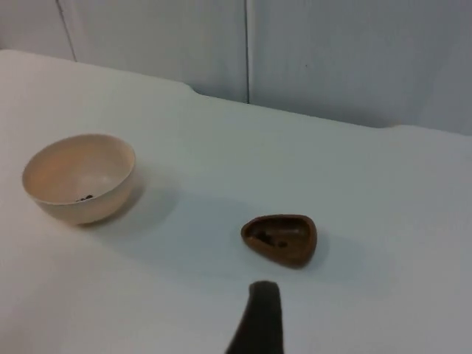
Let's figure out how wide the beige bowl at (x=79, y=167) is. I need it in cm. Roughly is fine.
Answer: About 14 cm
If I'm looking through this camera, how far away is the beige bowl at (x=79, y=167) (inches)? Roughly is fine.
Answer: About 26 in
